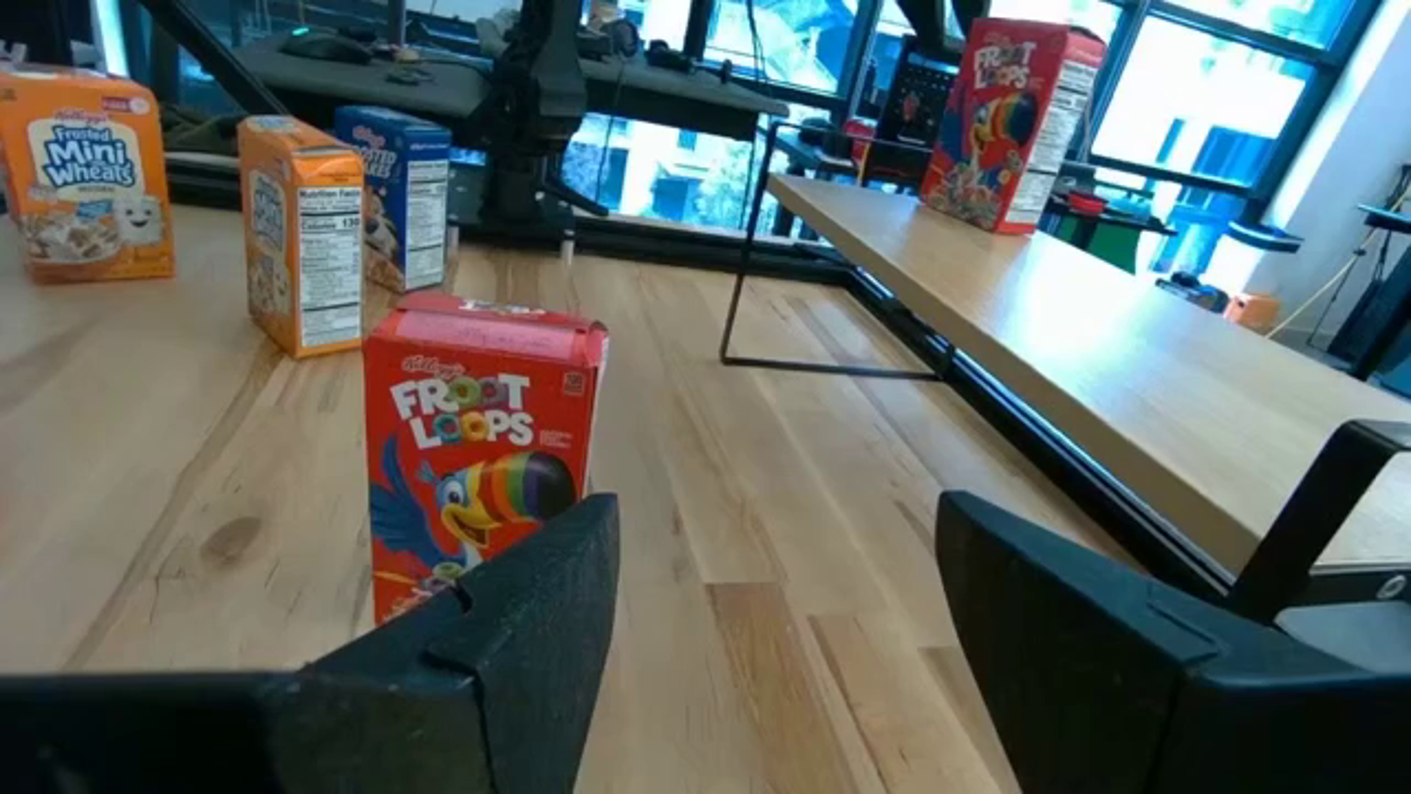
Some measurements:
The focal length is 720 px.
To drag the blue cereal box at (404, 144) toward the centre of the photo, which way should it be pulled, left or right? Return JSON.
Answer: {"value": "right"}
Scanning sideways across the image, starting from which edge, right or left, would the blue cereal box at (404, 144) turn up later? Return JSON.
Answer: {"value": "right"}
